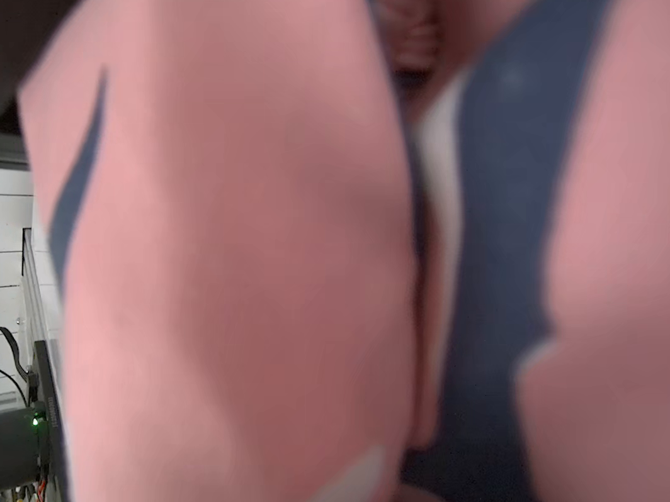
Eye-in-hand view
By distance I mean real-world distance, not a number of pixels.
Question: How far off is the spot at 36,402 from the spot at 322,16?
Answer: 43.4 centimeters

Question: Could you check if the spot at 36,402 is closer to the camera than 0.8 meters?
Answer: Yes

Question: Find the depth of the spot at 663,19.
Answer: 4.5 centimeters

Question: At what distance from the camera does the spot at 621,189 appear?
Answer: 4.6 centimeters

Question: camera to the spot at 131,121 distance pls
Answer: 4.3 centimeters

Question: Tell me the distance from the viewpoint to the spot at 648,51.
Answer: 4.5 centimeters

